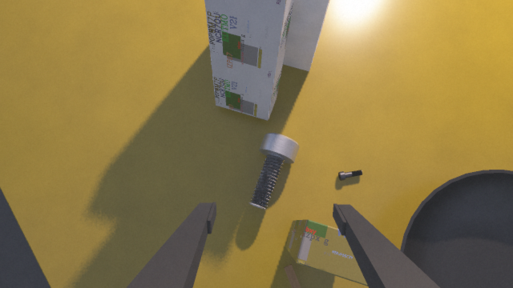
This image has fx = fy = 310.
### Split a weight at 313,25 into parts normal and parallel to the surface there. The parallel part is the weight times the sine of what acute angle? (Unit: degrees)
90 deg

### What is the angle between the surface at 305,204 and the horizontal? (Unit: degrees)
0 deg

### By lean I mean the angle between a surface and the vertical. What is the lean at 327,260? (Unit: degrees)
90 deg

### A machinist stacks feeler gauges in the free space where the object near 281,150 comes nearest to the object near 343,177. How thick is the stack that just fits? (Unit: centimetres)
5 cm

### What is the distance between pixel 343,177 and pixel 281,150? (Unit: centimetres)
7 cm

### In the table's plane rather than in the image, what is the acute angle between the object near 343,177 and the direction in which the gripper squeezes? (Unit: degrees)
11 deg

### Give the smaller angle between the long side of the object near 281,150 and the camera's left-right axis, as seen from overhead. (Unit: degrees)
69 deg

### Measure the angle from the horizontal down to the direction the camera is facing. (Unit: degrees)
76 deg

